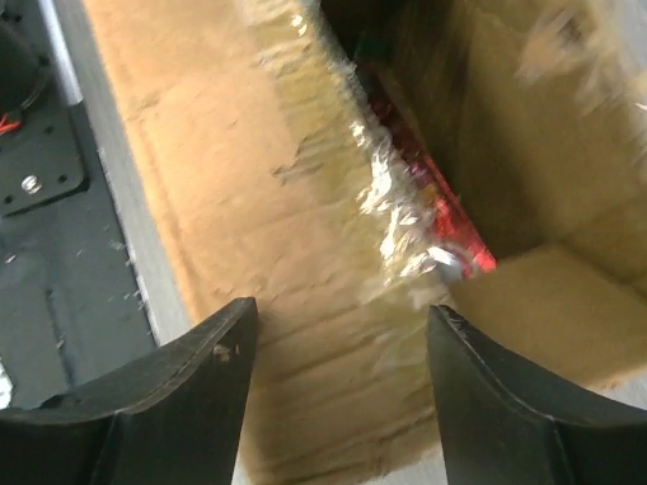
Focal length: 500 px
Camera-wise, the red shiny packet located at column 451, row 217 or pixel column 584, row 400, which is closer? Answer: pixel column 584, row 400
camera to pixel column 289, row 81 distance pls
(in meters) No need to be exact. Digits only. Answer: 0.17
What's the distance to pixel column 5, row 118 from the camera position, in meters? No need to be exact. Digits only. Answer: 0.37
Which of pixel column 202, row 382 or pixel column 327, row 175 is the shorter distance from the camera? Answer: pixel column 202, row 382
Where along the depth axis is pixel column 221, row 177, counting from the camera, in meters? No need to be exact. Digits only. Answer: 0.17
